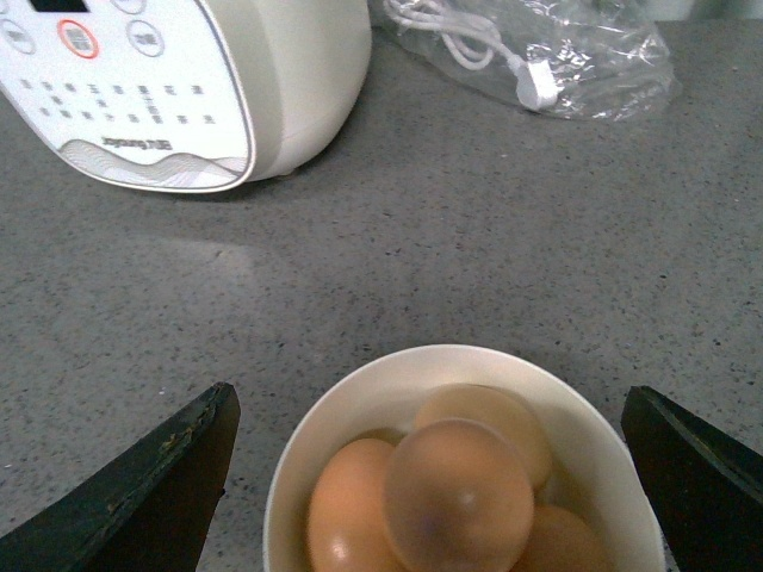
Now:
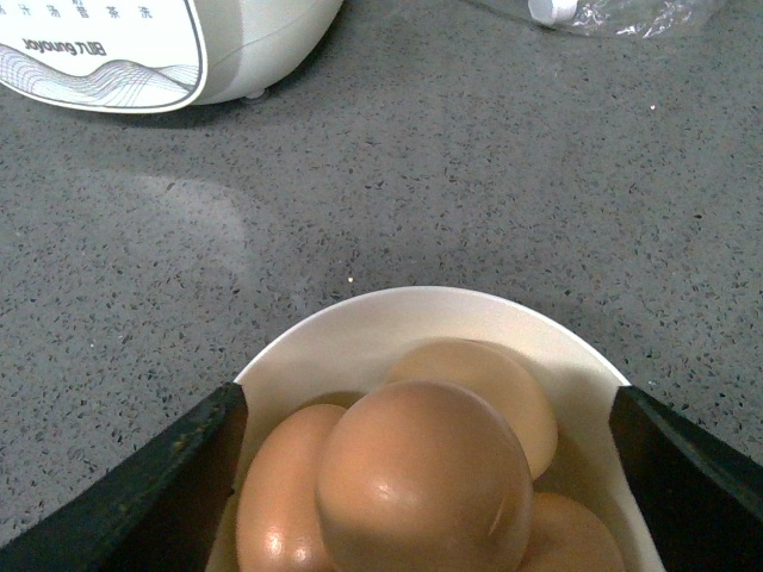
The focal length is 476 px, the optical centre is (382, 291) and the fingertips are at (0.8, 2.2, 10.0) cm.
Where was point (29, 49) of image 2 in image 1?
[106, 144]
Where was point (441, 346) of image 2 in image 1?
[460, 391]
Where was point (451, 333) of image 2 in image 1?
[467, 380]
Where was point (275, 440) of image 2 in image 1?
[334, 468]
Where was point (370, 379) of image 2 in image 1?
[402, 418]
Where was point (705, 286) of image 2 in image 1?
[669, 336]
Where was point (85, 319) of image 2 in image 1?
[154, 370]
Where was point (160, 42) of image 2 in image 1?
[218, 140]
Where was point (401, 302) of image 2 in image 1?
[427, 357]
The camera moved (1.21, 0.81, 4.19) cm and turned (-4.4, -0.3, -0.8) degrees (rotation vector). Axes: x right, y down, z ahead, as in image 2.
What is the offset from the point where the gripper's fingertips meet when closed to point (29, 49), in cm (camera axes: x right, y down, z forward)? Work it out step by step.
Same point in image 1: (106, 144)
Lens distortion: small
Corrected for the turn = (106, 144) rotated by (4.4, 0.3, 0.8) degrees = (104, 99)
Disparity in x = 104 − 29 = 75 px
Pixels from centre = 104 − 382 = -278 px
Depth = (focal length × move right − pixels from centre × move ahead) ÷ disparity = (476 × 1.21 − (-278) × 4.19) ÷ 75 = (575.96 − (-1164.82)) ÷ 75 = 1740.78 ÷ 75 = 23.2 cm
Right of the camera ≈ -17.4 cm
Down from the camera ≈ -12.0 cm
From the fingertips = (right, down, depth) − fingertips = (-17.4, -12.0, 23.2) − (0.8, 2.2, 10.0) = (-18.2, -14.2, 13.2) cm
Is that point where the fingertips would close? no
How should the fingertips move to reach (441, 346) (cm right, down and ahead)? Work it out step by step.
Same point in image 1: (460, 391)
Lens distortion: small
Corrected for the turn = (460, 391) rotated by (4.4, 0.3, 0.8) degrees = (460, 355)
Disparity in x = 460 − 441 = 19 px
Pixels from centre = 460 − 382 = 78 px
Depth = (focal length × move right − pixels from centre × move ahead) ÷ disparity = (476 × 1.21 − 78 × 4.19) ÷ 19 = (575.96 − 326.82) ÷ 19 = 249.14 ÷ 19 = 13.1 cm
Right of the camera = (x − centre x) × depth ÷ focal length = (441 − 382) × 13.1 ÷ 476 = 1.6 cm
Down from the camera = (y − centre y) × depth ÷ focal length = (346 − 291) × 13.1 ÷ 476 = 1.5 cm
From the fingertips = (right, down, depth) − fingertips = (1.6, 1.5, 13.1) − (0.8, 2.2, 10.0) = (0.8, -0.7, 3.1) cm
Is that point where the fingertips would close? no
